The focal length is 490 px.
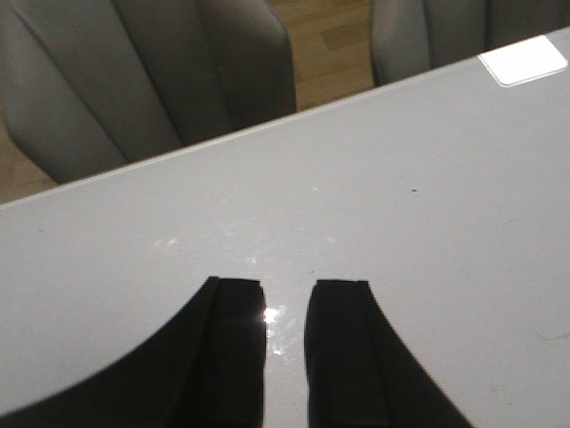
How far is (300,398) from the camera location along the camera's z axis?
1.610 ft

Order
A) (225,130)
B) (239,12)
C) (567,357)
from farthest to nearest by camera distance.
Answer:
(225,130)
(239,12)
(567,357)

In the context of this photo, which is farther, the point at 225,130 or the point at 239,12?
the point at 225,130

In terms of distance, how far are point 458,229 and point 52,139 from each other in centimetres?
63.3

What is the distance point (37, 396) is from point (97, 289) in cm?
13.0

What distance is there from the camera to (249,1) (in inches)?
30.63

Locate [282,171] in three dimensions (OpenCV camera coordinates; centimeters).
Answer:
(-0.3, -5.8, 65.6)

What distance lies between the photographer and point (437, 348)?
0.49m

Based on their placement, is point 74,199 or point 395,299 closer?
point 395,299

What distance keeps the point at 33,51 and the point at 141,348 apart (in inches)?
32.27

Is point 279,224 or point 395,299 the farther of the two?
point 279,224

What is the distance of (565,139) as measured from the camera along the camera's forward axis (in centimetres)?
60.5

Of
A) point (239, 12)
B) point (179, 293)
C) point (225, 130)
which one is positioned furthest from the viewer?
point (225, 130)

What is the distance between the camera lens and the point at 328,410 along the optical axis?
0.07 metres

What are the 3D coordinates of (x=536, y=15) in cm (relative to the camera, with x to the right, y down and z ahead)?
(42.1, -33.3, 81.1)

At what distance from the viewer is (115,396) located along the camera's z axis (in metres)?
0.07

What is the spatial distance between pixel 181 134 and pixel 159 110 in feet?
0.23

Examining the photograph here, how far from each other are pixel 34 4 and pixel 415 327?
2.369 ft

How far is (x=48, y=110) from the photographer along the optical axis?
782mm

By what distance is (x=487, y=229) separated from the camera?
555 millimetres

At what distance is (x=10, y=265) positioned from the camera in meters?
0.65

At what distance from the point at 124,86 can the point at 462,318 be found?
67.8 centimetres

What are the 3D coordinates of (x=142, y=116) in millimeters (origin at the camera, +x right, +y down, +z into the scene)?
(-266, -182, 909)
